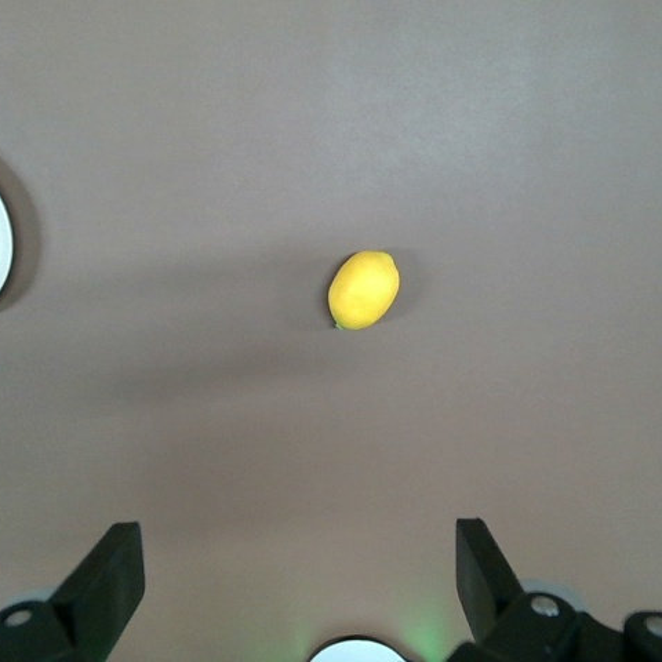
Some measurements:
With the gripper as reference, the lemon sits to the right.
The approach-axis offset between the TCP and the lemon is 37 cm.
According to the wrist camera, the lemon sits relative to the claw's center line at 6 cm up.
